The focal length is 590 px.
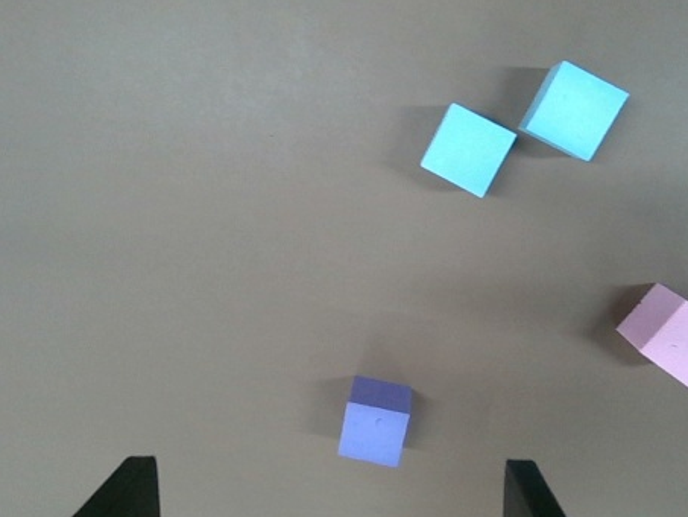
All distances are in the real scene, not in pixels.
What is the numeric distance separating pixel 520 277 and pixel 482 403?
0.460 feet

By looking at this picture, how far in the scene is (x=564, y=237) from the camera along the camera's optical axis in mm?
560

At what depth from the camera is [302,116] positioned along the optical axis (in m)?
0.57

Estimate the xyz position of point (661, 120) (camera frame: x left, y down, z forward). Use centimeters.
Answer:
(-29.0, -12.6, 52.6)

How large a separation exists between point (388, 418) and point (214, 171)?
0.969 feet

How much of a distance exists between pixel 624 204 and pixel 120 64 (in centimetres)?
50.1

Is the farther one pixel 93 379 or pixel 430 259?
pixel 93 379

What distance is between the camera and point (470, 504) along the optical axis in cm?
63.3

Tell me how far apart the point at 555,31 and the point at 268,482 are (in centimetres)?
54.9

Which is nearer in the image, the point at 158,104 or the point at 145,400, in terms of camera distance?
the point at 158,104

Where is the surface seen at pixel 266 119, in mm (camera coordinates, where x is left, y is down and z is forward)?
(74, -134, 573)

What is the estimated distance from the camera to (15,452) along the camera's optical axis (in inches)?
27.20

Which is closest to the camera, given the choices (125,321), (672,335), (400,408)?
(672,335)

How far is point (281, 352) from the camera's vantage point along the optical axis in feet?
2.04

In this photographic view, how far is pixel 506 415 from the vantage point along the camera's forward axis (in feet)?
1.99

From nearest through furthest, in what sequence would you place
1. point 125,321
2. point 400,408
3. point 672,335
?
1. point 672,335
2. point 400,408
3. point 125,321

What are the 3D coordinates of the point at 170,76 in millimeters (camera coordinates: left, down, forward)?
(166, -175, 576)

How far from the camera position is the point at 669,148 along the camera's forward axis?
530 mm

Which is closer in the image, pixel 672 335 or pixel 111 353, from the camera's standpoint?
pixel 672 335

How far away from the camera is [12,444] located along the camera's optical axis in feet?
2.26

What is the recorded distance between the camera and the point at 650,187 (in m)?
0.54

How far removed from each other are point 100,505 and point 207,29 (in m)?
0.52

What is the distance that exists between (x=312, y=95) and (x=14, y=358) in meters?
0.44
